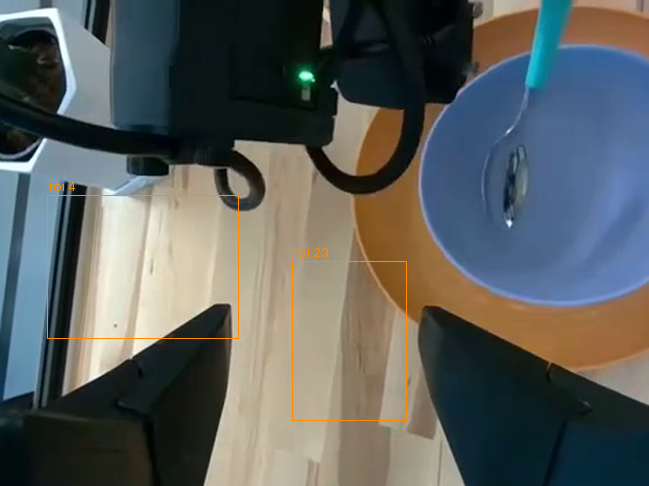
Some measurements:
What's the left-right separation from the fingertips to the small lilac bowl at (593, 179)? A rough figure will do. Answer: 8 inches to the right
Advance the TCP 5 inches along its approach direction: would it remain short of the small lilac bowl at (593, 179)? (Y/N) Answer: Y
